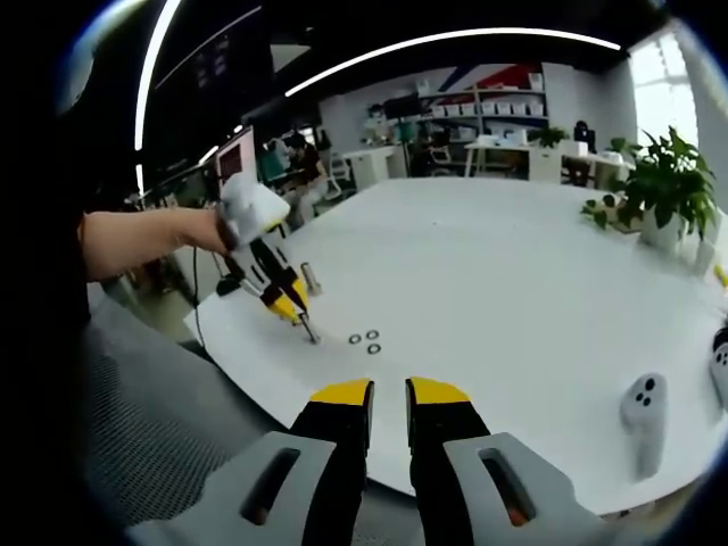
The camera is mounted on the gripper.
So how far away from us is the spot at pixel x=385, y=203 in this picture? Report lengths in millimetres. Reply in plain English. The spot at pixel x=385, y=203 sits 905 millimetres from the camera.
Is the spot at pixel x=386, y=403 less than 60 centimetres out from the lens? Yes
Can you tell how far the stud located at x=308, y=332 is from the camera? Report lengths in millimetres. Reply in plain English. From where the picture was taken, the stud located at x=308, y=332 is about 352 millimetres away.
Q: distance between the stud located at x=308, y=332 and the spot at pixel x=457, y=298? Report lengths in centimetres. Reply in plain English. The estimated distance from the spot at pixel x=457, y=298 to the stud located at x=308, y=332 is 24.6 centimetres.
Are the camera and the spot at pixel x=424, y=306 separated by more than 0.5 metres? No
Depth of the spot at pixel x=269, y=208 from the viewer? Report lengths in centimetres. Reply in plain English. The distance between the lens and the spot at pixel x=269, y=208 is 23.3 centimetres.
